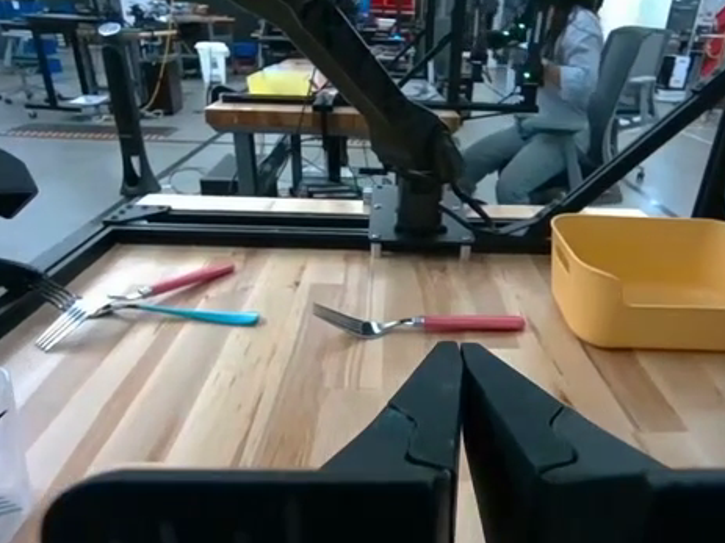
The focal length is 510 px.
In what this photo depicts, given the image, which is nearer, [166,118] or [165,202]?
[165,202]

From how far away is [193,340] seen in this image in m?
0.454

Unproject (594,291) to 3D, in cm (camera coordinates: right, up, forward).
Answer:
(19.4, -1.7, 40.5)

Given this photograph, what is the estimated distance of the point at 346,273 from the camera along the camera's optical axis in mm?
569

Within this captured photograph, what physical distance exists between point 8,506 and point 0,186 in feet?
0.607

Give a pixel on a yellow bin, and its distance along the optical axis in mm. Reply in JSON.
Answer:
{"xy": [674, 282], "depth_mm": 514}

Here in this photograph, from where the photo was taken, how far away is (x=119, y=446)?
34.4 centimetres

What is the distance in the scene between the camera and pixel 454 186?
0.596 meters

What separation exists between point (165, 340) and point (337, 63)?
282mm

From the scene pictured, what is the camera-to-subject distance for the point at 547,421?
0.218ft

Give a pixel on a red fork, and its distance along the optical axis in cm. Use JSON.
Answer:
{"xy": [422, 323], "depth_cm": 46.6}

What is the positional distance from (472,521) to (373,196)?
0.510 metres

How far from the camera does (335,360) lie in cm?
42.4

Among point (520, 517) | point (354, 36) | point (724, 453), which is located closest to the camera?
point (520, 517)

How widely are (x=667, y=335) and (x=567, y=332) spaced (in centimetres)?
8.5

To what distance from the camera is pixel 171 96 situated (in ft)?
18.084

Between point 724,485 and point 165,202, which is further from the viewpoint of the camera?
point 165,202

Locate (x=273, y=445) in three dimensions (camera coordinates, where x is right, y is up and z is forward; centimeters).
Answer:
(-5.8, -11.5, 34.1)

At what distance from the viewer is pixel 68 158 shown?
4293mm
